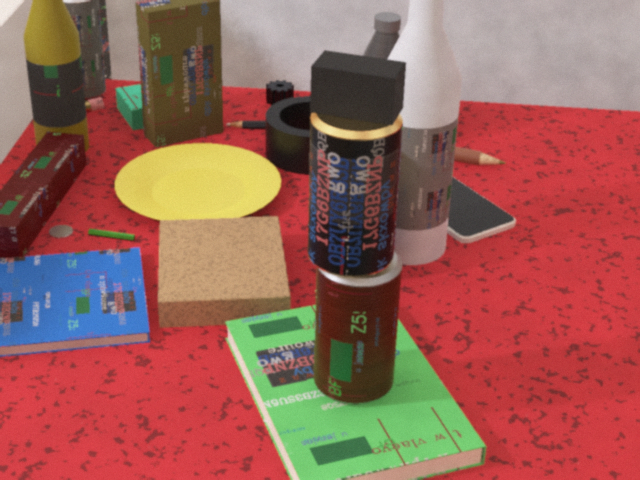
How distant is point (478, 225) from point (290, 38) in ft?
2.15

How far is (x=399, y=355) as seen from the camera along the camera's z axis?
96.9 cm

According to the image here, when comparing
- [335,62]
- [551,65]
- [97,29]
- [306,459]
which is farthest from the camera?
[551,65]

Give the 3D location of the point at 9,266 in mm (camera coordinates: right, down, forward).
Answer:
(-297, 25, 1084)

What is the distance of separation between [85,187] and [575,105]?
0.83m

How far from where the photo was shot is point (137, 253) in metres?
1.11

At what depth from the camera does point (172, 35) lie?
4.151 ft

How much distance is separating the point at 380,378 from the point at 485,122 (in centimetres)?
58.5

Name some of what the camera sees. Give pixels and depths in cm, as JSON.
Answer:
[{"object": "box", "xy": [357, 87], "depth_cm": 78.5}]

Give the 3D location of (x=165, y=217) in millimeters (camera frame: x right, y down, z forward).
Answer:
(-158, -23, 1164)

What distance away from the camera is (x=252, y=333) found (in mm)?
990

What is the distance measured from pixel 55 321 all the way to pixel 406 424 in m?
0.33

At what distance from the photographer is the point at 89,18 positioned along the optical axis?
4.513ft

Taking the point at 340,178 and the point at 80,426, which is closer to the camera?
the point at 340,178

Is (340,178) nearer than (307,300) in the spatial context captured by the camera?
Yes

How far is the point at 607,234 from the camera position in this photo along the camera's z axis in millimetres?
1184

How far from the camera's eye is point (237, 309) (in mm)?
1024

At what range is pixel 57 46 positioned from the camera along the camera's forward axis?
1226 millimetres
